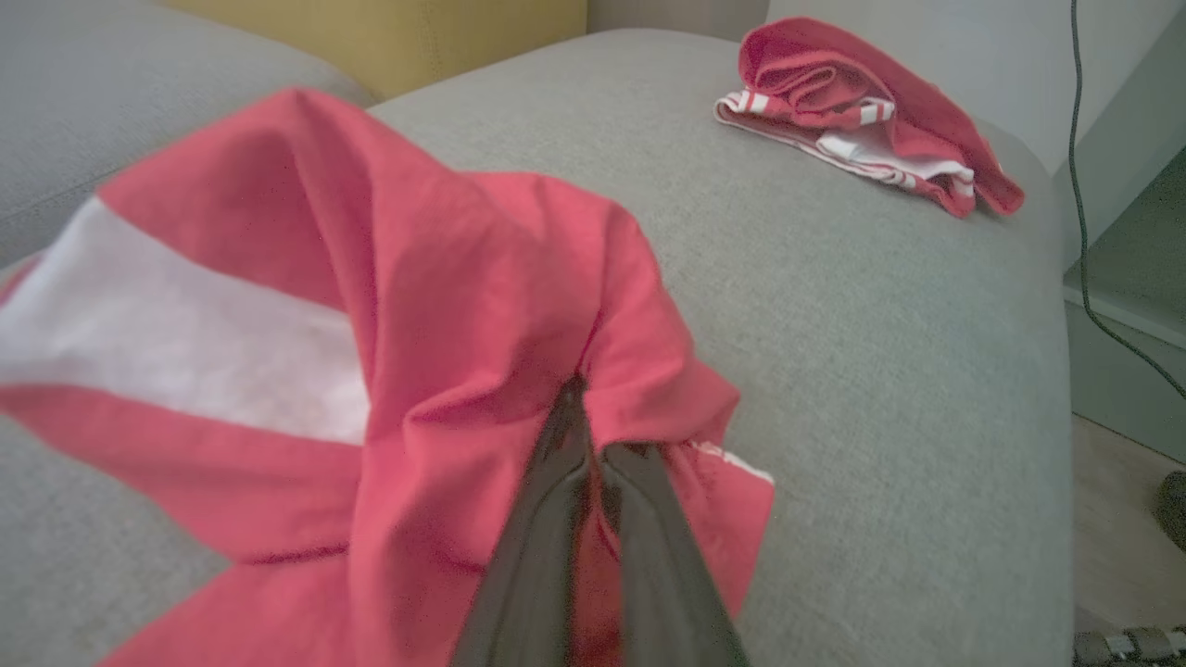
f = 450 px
The estimate for the length of the garment @ (834,100) is 0.173 m.
As the crow flies, the garment @ (834,100) to the red cloth @ (809,66) is 0.026 m.
Checking the red cloth @ (809,66) against the grey sofa seat @ (871,307), the one with less depth is the grey sofa seat.
